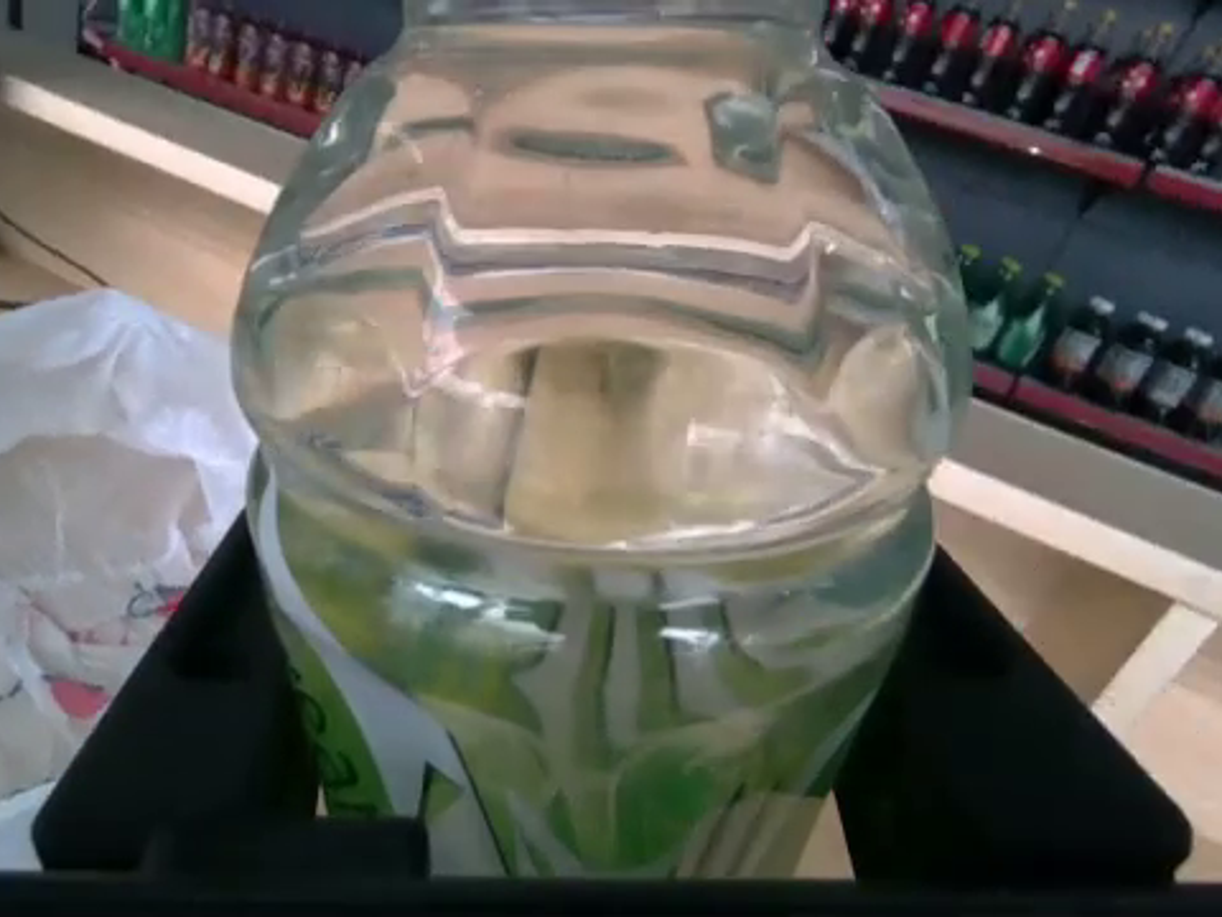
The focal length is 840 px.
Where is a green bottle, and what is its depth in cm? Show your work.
Pixel: (1022, 342)
Opposite edges: (1008, 368), (1052, 273)
Apparent size = √((1052 − 1008)² + (368 − 273)²) = 105 px
True size ≈ 18.7 cm
Depth = focal length × true size / apparent size = 840 × 18.7 / 105 = 149.6 cm
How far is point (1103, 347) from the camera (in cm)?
146.3
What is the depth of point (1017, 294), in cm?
151.6
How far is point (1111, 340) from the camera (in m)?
1.458
